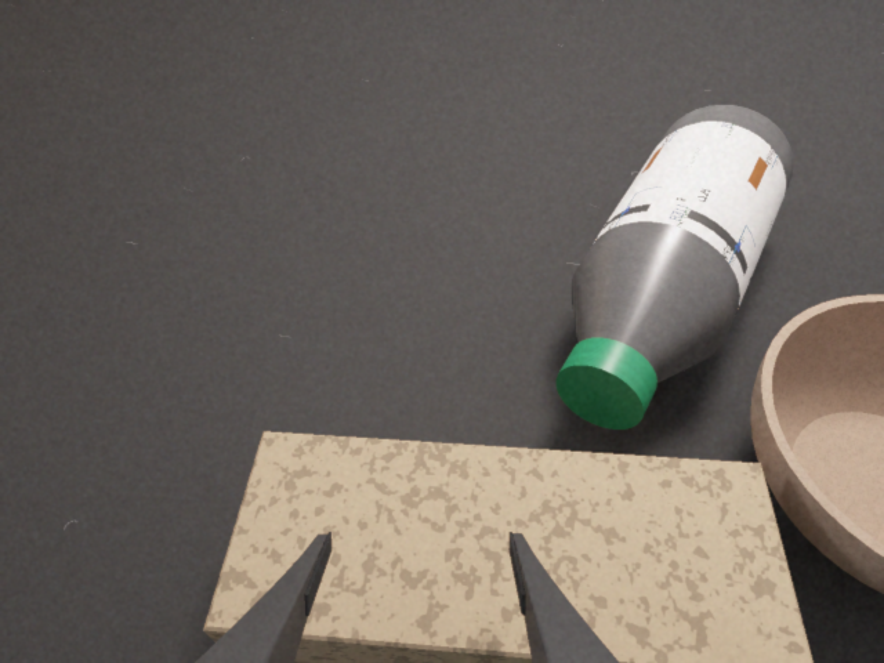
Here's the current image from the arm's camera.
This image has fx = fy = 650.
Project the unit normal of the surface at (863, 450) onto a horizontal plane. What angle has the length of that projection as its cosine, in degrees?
Around 90°.
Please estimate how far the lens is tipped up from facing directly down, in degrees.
Around 40°.
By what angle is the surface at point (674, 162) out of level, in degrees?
Around 28°.
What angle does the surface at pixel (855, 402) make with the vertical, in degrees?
Around 50°.
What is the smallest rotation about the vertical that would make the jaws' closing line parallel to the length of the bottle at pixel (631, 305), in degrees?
Around 59°.
